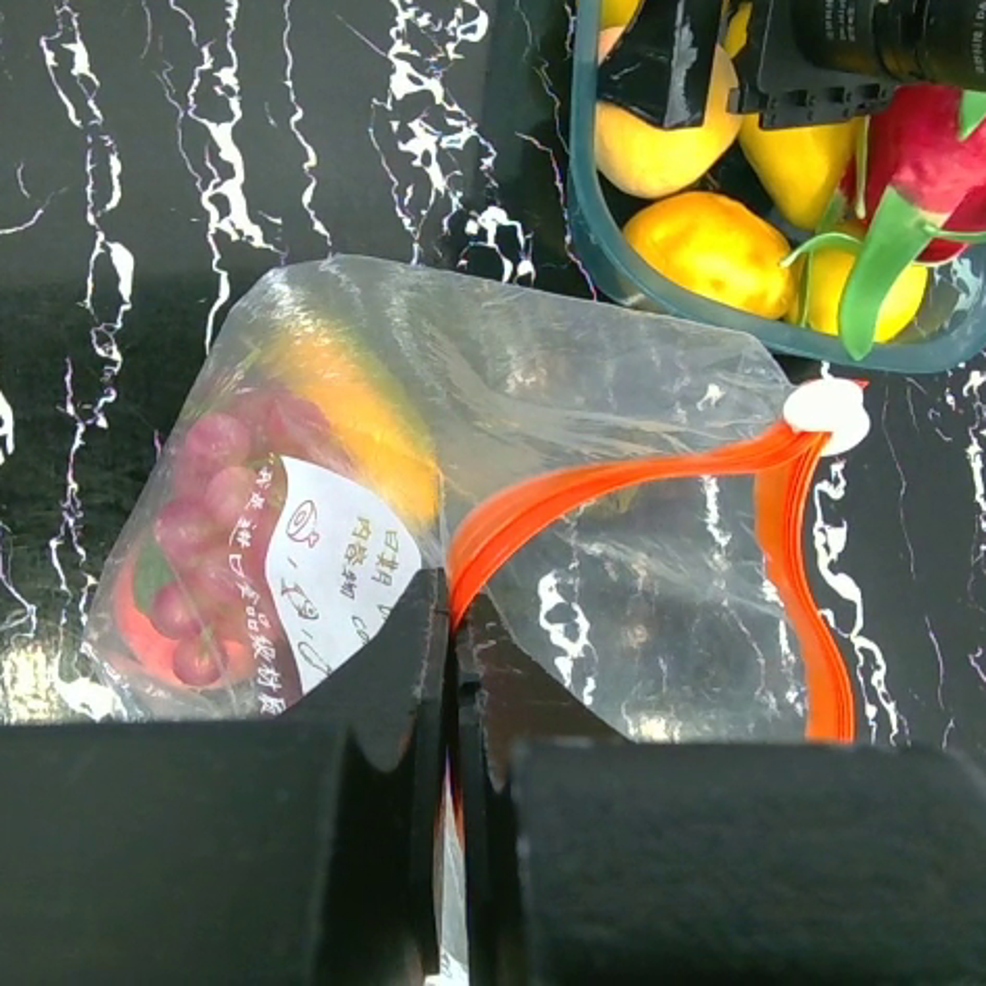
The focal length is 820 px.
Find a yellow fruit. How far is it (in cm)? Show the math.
Location: (697, 236)
Opposite edges: (641, 210), (795, 288)
Span in the image = sqrt((795 - 641)^2 + (288 - 210)^2) = 173 px
Physical span: about 8.6 cm
Depth = focal length * physical span / span in the image = 820 * 8.6 / 173 = 40.8 cm
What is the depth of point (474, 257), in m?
0.413
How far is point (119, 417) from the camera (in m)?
0.356
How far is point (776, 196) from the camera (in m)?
0.433
